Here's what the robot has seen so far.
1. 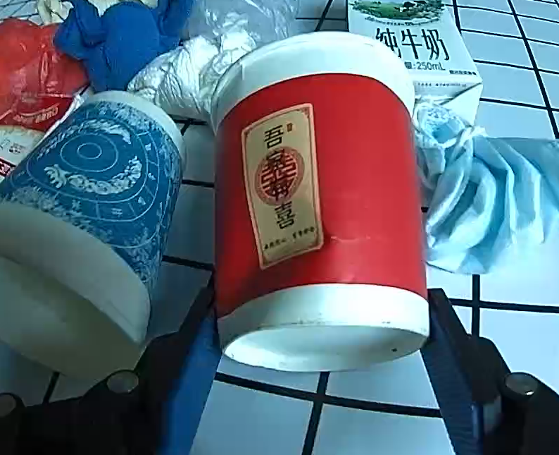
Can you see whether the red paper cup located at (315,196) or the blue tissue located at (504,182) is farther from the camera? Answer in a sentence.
That's the blue tissue.

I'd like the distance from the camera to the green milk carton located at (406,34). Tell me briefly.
Estimated at 0.168 metres.

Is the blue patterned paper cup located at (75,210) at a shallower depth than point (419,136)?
Yep.

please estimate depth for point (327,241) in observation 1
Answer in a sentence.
I'd say 0.092 metres.

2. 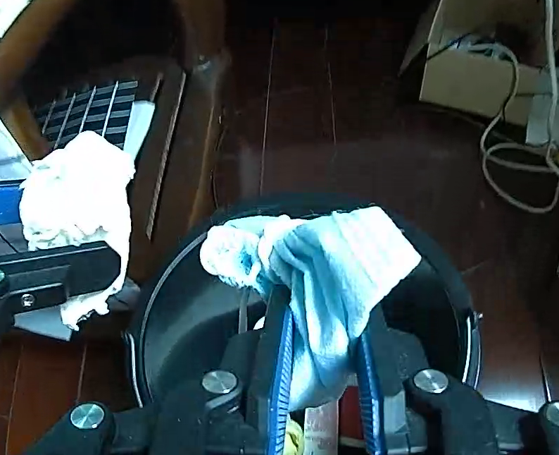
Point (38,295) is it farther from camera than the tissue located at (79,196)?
Nope.

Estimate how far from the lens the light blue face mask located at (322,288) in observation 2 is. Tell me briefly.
0.104 metres from the camera.

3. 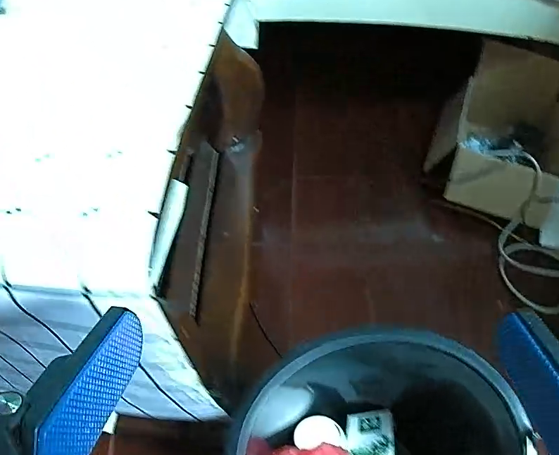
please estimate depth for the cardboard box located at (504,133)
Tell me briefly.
0.826 metres from the camera.

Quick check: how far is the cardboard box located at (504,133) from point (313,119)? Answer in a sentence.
It's about 0.423 metres.

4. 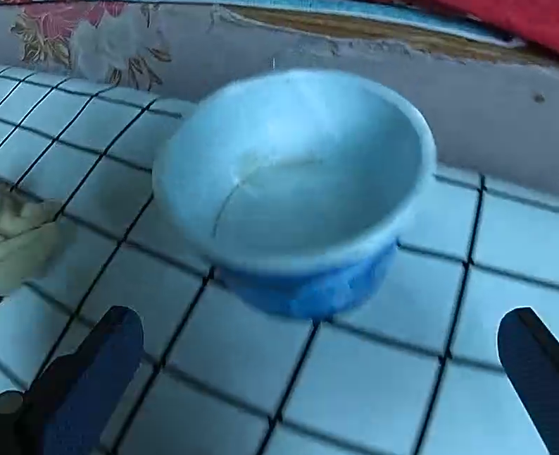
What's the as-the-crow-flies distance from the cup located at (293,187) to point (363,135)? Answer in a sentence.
My estimate is 0.039 metres.

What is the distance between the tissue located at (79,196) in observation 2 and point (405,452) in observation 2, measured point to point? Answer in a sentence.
I'd say 0.122 metres.

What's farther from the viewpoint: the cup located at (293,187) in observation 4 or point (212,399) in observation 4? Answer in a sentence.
The cup located at (293,187) in observation 4 is the more distant one.

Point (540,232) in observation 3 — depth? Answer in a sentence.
It's 0.680 metres away.

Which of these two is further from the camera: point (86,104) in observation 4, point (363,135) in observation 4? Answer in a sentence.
The more distant is point (86,104) in observation 4.

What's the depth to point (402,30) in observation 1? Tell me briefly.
About 0.170 metres from the camera.

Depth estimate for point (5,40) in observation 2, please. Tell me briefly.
0.171 metres.

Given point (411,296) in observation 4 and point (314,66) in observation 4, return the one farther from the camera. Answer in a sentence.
That's point (314,66) in observation 4.

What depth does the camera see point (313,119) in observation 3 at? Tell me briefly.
Roughly 0.919 metres.

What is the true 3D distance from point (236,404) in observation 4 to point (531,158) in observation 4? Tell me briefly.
About 0.187 metres, straight-line.

